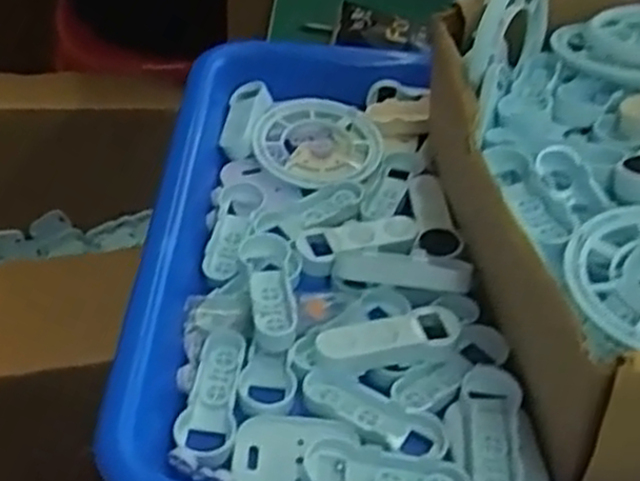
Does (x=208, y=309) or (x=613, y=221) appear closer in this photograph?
(x=613, y=221)

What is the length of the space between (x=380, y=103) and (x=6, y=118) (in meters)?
0.530

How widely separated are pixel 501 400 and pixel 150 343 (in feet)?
0.389

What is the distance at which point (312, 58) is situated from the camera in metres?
0.397

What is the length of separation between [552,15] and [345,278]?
0.135 meters

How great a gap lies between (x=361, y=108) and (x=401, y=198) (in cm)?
6.0

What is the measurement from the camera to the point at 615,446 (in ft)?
0.752

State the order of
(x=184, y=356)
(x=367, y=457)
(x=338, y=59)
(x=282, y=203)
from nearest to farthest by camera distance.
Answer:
(x=367, y=457), (x=184, y=356), (x=282, y=203), (x=338, y=59)

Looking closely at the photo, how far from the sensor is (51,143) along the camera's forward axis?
31.96 inches

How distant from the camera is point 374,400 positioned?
0.280m

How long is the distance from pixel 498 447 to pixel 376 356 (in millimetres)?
48

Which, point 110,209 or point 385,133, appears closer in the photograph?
point 385,133

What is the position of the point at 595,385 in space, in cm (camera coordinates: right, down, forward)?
(7.0, 3.7, 21.7)

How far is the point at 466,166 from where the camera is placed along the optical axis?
284 millimetres

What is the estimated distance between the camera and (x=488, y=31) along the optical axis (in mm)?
300

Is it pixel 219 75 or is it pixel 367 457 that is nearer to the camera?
pixel 367 457

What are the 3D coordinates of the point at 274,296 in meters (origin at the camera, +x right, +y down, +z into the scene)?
(-0.016, 0.020, 0.298)

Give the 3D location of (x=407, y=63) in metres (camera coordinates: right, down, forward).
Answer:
(0.041, -0.083, 0.396)

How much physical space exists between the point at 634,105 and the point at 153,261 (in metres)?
0.180

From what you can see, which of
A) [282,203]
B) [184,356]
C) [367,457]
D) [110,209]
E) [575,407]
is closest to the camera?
[575,407]

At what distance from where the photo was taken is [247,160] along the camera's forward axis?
365mm

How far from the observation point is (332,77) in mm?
392

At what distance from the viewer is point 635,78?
30.3 cm
